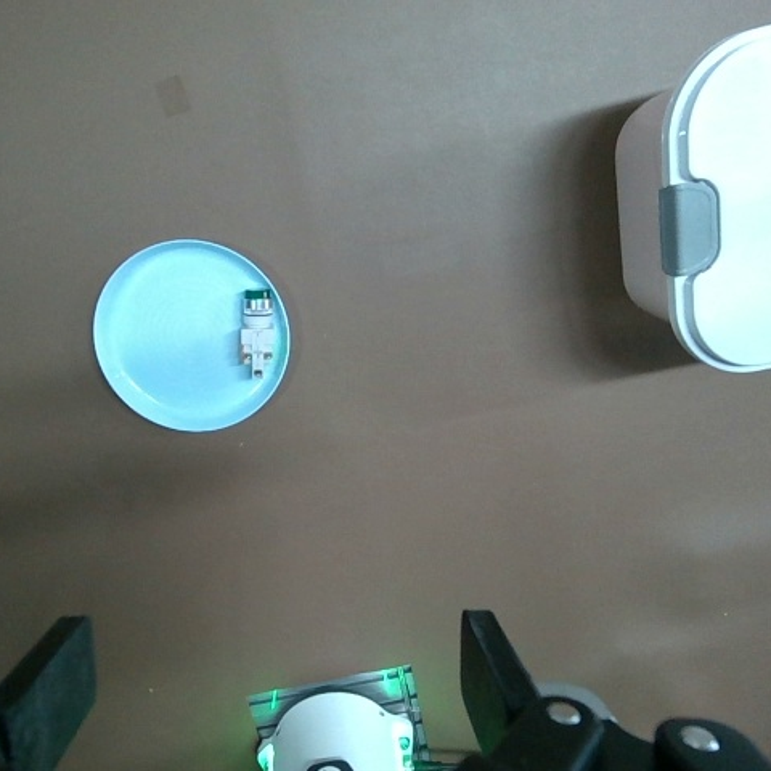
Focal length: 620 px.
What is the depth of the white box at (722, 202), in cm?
43.0
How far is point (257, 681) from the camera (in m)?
0.721
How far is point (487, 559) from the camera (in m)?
0.682
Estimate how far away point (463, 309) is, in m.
0.603
